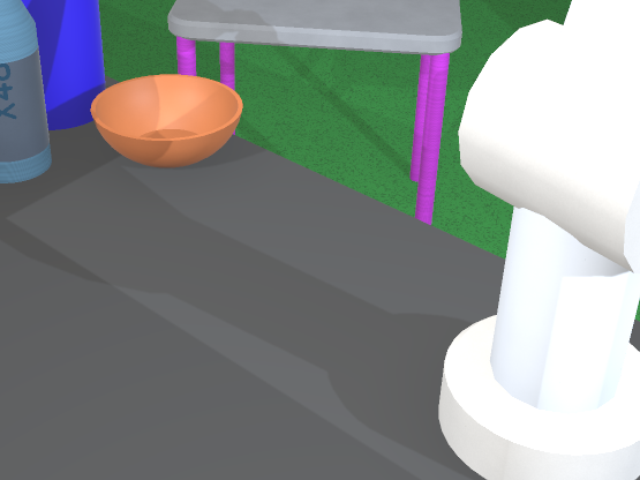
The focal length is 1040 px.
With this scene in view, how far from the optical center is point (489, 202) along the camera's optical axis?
2011mm

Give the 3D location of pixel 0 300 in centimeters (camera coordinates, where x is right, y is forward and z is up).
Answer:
(-16.9, 54.9, -3.2)

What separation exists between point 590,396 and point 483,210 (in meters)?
1.566

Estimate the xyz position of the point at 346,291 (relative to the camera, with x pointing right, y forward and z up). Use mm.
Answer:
(14, 567, -28)

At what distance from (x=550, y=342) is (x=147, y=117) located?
379 millimetres

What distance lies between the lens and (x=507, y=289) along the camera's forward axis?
432 mm

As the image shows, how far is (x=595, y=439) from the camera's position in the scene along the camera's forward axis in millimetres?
427

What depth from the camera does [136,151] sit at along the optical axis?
25.32 inches

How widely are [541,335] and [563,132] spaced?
93 millimetres

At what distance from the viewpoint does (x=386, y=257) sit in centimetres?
59.5

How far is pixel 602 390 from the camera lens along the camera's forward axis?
0.437 meters

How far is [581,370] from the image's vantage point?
0.427 m

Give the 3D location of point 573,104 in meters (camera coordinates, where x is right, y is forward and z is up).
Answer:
(0.091, 0.371, 0.048)

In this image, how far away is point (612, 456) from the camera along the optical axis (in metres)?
0.429

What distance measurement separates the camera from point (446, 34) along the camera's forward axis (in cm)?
150.8
